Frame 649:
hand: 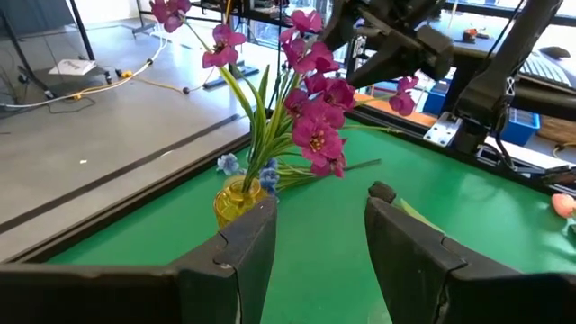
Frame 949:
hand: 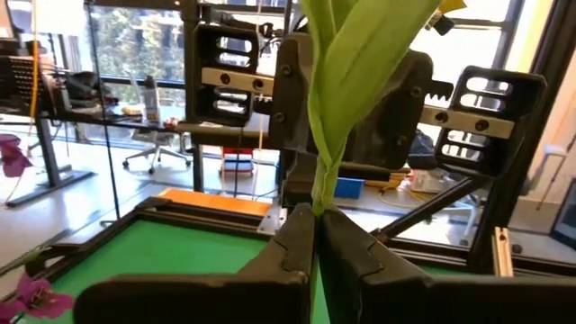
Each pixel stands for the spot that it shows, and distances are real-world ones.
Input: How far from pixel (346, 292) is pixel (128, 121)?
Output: About 2.15 m, straight-line.
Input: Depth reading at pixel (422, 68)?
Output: Estimated at 0.13 m.
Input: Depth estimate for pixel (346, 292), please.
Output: About 0.07 m from the camera.
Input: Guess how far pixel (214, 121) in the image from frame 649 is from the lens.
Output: Roughly 2.39 m.
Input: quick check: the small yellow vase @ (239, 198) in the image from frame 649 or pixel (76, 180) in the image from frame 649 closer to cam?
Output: Going with the small yellow vase @ (239, 198) in the image from frame 649.
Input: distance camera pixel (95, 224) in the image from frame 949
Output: It's roughly 2.09 m from the lens.
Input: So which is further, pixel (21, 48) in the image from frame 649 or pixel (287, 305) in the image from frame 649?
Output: Farther: pixel (21, 48) in the image from frame 649
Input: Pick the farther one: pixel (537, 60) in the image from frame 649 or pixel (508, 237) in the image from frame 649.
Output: That would be pixel (537, 60) in the image from frame 649.
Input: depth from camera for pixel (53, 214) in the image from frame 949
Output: Roughly 2.17 m.
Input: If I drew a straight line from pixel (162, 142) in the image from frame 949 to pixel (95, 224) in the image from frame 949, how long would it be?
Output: Roughly 1.33 m in a straight line.
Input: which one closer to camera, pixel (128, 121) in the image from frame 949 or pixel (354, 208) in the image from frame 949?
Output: Pixel (128, 121) in the image from frame 949 is the nearer one.
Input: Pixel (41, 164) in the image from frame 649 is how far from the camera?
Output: Looks like 1.80 m.
